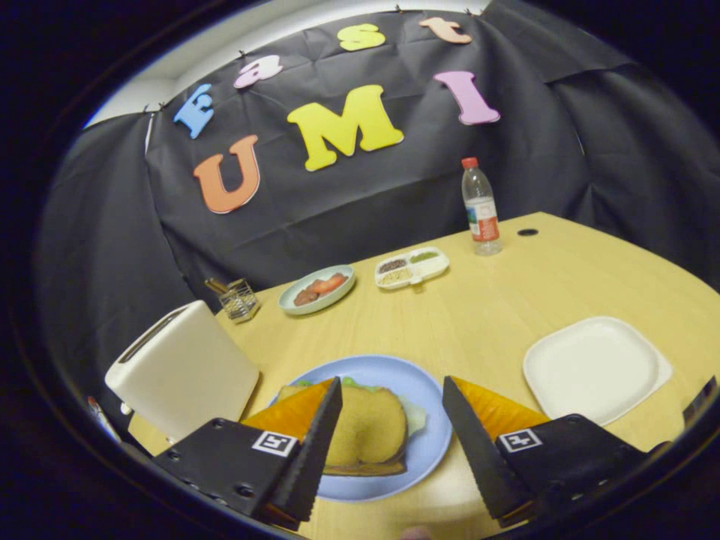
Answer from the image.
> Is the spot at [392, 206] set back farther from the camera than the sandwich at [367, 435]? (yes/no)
yes
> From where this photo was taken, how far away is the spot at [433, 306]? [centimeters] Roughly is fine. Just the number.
38
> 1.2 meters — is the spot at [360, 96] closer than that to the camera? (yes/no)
yes
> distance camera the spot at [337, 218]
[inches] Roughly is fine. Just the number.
32
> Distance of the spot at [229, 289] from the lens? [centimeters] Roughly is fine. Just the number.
61
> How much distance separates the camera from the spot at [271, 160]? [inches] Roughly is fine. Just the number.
30
